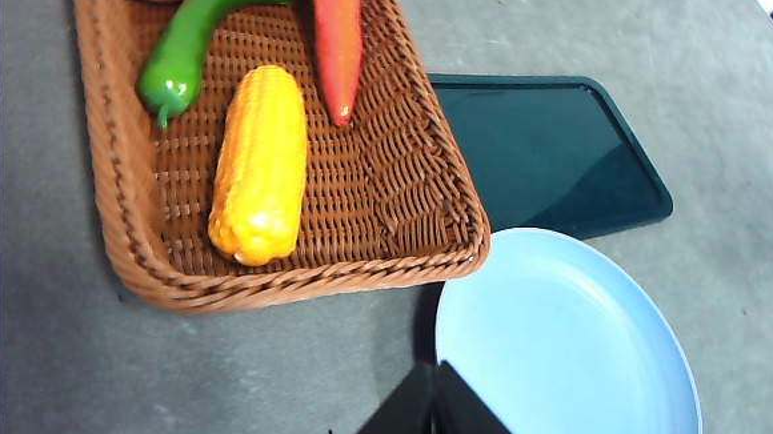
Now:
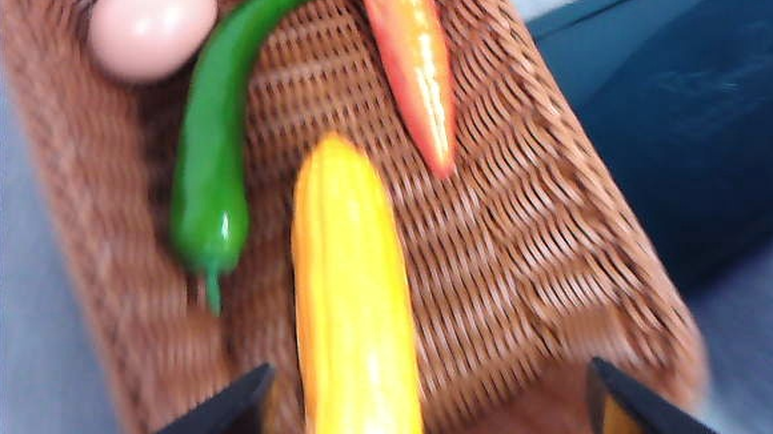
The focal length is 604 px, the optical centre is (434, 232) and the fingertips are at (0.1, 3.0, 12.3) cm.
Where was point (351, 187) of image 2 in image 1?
[284, 85]
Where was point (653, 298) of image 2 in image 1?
[467, 201]
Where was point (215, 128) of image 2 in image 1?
[193, 29]
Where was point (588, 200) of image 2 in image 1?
[436, 143]
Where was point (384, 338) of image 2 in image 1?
[288, 162]
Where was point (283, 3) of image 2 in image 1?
out of view
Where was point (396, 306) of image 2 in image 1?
[300, 150]
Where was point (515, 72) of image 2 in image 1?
[404, 66]
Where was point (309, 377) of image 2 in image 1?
[227, 174]
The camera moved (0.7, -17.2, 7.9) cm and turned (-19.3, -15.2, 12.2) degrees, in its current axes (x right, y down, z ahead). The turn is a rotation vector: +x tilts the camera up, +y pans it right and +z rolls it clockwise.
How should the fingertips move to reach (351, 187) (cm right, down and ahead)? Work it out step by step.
Match in image 1: (284, 85)
Lens distortion: small
Corrected for the turn = (284, 85) rotated by (19.3, 15.2, -12.2) degrees = (384, -124)
Shift in y = -124 - 187 = -311 px
Pixels from centre = -124 - 232 = -356 px
Depth = (focal length × move down - pixels from centre × move ahead) / shift = (604 × (-17.2) - (-356) × 7.9) / (-311) = (-10388.8 - (-2812.4)) / (-311) = -7576.4 / (-311) = 24.4 cm
Right of the camera = (x - centre x) × depth / focal length = (351 - 434) × 24.4 / 604 = -3.4 cm
Down from the camera = (y - centre y) × depth / focal length = (187 - 232) × 24.4 / 604 = -1.8 cm
Offset = (right, down, depth) - fingertips = (-3.4, -1.8, 24.4) - (0.1, 3.0, 12.3) = (-3.5, -4.8, 12.1) cm
If I closed now, would that point be between the fingertips? no
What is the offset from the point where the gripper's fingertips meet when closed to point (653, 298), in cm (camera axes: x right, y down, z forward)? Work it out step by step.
Match in image 1: (467, 201)
Lens distortion: small
Corrected for the turn = (467, 201) rotated by (19.3, 15.2, -12.2) degrees = (612, -48)
Shift in y = -48 - 298 = -346 px
Pixels from centre = -48 - 232 = -280 px
Depth = (focal length × move down - pixels from centre × move ahead) / shift = (604 × (-17.2) - (-280) × 7.9) / (-346) = (-10388.8 - (-2212)) / (-346) = -8176.8 / (-346) = 23.6 cm
Right of the camera = (x - centre x) × depth / focal length = (653 - 434) × 23.6 / 604 = 8.6 cm
Down from the camera = (y - centre y) × depth / focal length = (298 - 232) × 23.6 / 604 = 2.6 cm
Offset = (right, down, depth) - fingertips = (8.6, 2.6, 23.6) - (0.1, 3.0, 12.3) = (8.5, -0.4, 11.3) cm
If I closed now, would that point be between the fingertips? no
